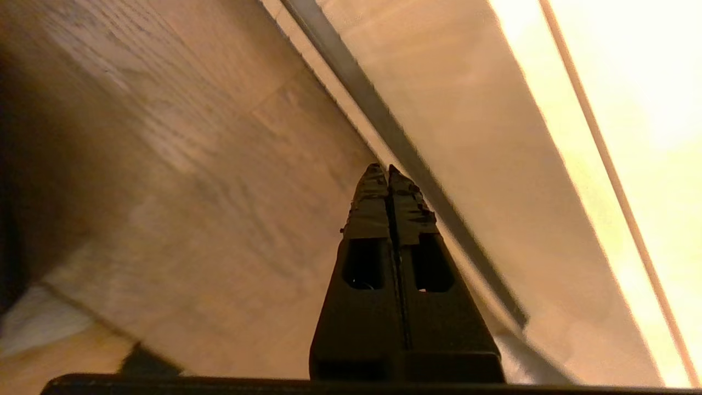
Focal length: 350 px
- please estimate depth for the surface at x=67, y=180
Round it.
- Depth: 45 cm.
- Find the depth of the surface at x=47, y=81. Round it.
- It's 42 cm away.
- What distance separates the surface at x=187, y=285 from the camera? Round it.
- I'd estimate 53 cm.
